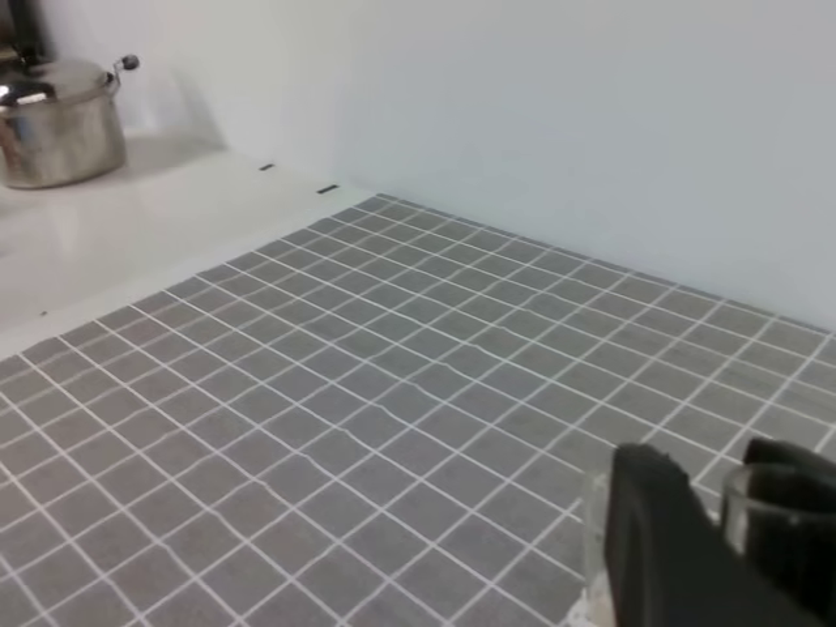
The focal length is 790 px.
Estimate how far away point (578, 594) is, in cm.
46.3
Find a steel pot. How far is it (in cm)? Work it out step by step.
Pixel: (62, 137)
Edges: (69, 60), (69, 183)
Span in pixels = 183 − 60 = 123 px
Real span ≈ 19.1 cm
Depth = focal length × real span ÷ span in pixels = 790 × 19.1 ÷ 123 = 122.7 cm
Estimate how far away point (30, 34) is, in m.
1.603
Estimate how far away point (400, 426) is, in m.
0.611
